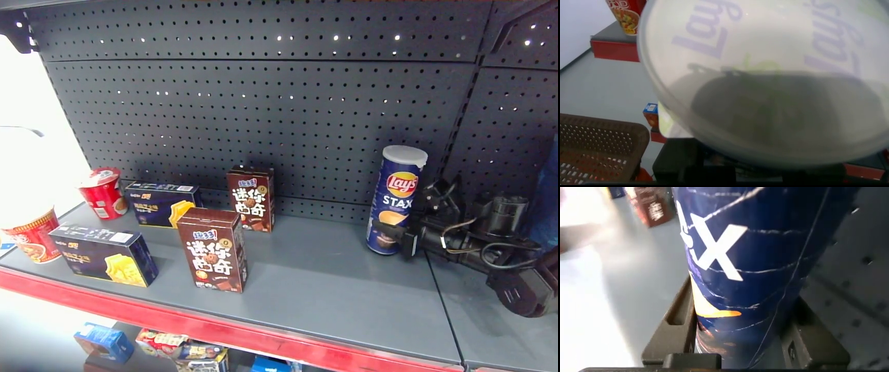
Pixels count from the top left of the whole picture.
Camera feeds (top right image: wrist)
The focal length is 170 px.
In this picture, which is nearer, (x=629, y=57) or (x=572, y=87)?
(x=629, y=57)

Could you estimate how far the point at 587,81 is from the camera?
4.449ft

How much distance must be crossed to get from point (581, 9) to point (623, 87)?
0.83m

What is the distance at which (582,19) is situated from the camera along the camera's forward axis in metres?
1.50

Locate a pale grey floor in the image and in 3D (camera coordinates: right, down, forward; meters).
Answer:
(601, 88), at (-0.962, -0.043, 1.321)

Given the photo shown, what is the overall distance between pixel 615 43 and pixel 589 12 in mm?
1651

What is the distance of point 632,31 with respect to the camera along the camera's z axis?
0.38 meters

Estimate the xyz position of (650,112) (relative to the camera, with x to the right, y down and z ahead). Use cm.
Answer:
(-27.7, 6.9, 63.3)

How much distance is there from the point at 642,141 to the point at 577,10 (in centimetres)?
181.6

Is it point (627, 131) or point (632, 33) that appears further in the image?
point (632, 33)

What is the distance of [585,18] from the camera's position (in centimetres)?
151.7

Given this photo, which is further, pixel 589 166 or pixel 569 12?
pixel 569 12

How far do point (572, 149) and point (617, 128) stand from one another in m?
0.13

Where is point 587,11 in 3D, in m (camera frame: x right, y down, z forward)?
(-1.234, -0.734, 1.523)

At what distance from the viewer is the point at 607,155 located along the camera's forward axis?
31.5 cm

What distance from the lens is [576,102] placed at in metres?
1.22

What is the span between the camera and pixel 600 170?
30.0cm

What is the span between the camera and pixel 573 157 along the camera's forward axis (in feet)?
1.03
